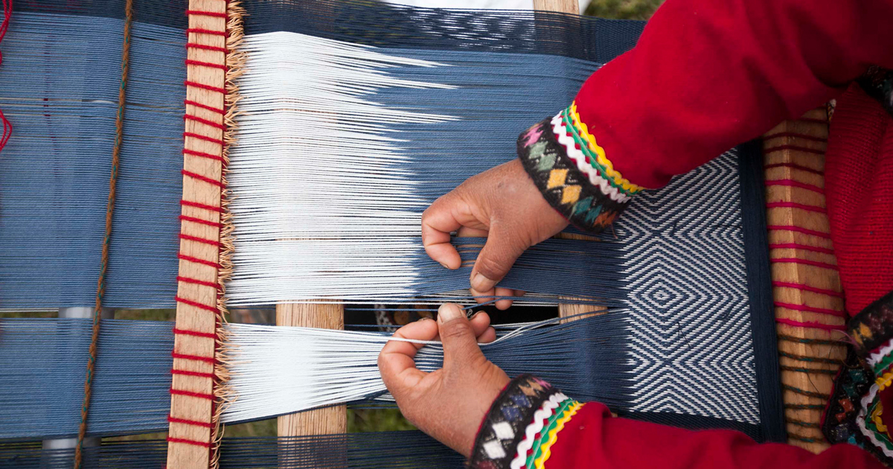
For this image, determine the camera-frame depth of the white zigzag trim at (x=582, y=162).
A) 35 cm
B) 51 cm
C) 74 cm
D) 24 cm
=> B
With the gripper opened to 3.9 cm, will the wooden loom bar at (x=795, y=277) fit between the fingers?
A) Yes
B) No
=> B
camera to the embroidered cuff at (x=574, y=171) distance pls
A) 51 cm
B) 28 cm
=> A
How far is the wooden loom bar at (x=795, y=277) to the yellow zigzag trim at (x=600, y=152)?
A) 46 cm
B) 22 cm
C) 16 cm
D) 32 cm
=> B
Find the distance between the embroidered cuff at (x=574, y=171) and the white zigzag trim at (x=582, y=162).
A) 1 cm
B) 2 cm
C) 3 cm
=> A
